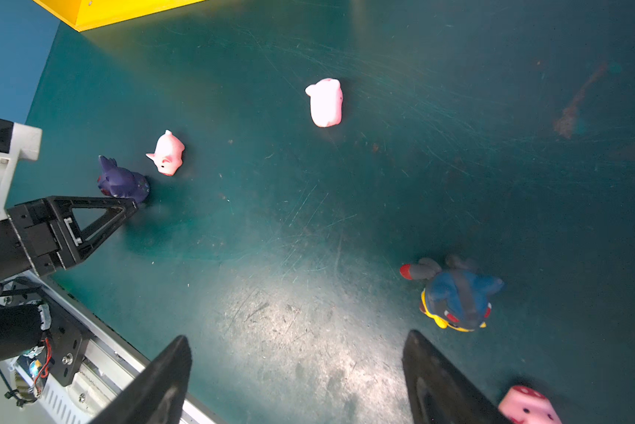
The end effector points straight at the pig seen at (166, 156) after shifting 5.8 in left and 0.0 in up.
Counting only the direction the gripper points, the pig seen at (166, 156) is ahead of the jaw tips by 9.3 in.
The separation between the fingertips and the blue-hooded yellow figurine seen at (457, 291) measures 4.5 in.
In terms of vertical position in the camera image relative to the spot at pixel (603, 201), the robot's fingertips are further down.
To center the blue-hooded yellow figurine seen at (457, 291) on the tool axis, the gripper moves 4.0 in right and 0.9 in down.
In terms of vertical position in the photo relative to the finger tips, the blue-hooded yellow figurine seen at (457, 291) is further up.
